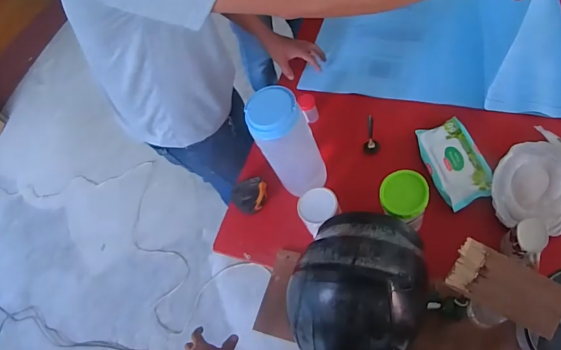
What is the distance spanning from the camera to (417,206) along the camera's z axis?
0.674 metres

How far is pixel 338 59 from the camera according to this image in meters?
1.051

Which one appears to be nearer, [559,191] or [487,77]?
[559,191]

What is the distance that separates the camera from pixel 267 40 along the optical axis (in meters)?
0.954

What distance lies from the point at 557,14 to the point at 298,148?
857 mm

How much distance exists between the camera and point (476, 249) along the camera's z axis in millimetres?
516

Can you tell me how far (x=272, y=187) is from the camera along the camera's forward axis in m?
0.915

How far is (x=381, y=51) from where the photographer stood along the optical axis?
1.030 m

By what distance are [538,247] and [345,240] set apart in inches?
14.11

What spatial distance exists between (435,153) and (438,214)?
0.436 ft

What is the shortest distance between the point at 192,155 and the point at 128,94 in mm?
264

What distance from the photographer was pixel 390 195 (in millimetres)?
683

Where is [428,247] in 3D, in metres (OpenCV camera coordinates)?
(0.296, 0.152, 0.753)

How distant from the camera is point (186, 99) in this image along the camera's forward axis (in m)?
0.801

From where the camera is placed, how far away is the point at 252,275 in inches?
61.84

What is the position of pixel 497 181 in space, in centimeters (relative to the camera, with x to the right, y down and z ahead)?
(44.6, 2.7, 73.5)

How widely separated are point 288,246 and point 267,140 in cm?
27.4

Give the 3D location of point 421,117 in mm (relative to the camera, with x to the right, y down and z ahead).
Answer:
(324, -125, 865)

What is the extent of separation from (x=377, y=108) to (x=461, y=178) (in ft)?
0.891
